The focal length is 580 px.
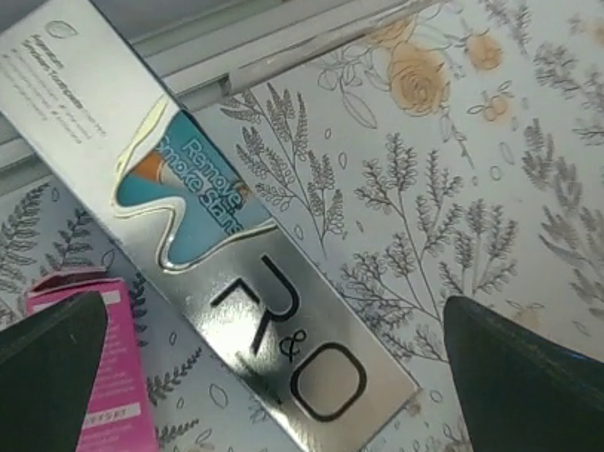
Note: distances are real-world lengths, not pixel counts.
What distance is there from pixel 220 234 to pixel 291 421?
0.224 feet

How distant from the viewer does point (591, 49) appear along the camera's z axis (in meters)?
0.293

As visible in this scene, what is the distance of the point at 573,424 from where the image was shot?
0.086 m

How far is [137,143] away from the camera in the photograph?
196 millimetres

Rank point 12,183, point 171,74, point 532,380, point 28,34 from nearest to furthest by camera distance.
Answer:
point 532,380
point 28,34
point 12,183
point 171,74

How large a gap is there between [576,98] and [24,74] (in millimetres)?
246

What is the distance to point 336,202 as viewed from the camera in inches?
9.87

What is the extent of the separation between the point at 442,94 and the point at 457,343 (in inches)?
6.18

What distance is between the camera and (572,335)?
277 millimetres

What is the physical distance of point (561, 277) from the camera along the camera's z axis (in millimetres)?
278

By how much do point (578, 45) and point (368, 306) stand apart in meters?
0.168

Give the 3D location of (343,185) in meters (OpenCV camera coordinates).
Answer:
(0.018, -0.017, 0.252)

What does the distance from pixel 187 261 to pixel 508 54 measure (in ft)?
0.609

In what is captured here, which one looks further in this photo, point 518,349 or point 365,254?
point 365,254

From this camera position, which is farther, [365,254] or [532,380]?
[365,254]

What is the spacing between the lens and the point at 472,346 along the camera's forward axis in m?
0.130

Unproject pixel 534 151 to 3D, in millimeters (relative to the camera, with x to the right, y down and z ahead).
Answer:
(110, -35, 280)

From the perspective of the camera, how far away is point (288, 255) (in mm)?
203

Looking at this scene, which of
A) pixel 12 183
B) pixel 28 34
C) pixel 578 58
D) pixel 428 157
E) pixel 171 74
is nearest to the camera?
pixel 28 34

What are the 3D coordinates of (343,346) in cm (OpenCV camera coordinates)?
(1.4, 4.2, 20.5)

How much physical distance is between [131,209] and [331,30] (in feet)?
0.421

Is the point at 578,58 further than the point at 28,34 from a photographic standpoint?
Yes

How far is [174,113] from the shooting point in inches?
7.90
